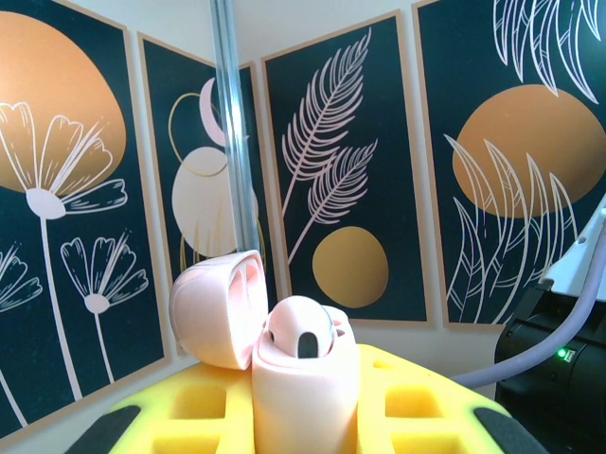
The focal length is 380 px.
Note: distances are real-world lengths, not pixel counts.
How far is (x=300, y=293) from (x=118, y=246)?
0.418 metres

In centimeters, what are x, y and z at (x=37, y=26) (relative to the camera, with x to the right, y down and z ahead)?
(-39.0, -29.9, 54.9)

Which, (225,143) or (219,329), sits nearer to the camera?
(219,329)

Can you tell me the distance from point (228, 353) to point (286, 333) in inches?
0.44

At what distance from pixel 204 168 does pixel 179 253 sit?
0.669 feet

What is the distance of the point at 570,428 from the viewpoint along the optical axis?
0.650 feet

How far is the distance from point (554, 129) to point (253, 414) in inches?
28.94

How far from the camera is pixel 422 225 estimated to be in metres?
0.741

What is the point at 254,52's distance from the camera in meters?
0.883

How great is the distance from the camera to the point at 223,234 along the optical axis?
88.0cm

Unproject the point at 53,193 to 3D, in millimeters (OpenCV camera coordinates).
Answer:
(-368, -53, 552)

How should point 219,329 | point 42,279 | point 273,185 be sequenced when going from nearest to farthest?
point 219,329 < point 42,279 < point 273,185

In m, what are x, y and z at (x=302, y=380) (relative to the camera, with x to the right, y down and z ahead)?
(0.000, 0.025, 0.061)

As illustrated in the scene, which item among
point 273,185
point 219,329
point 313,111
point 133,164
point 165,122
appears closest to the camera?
point 219,329

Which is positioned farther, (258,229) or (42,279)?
(258,229)

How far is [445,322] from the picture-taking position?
736 mm

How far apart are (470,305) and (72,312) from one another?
68.6 cm

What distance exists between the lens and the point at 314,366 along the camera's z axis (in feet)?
0.206

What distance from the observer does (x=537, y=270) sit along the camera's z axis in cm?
65.4

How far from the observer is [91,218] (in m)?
0.600

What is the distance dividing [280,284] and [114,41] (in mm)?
603

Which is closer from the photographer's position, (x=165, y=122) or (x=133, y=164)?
(x=133, y=164)

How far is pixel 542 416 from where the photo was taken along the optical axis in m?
0.215
